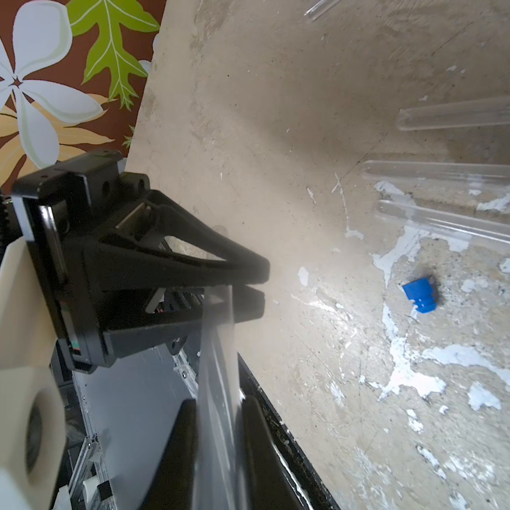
- range to the blue stopper located at 418,291 from gripper tips: 0.172 m
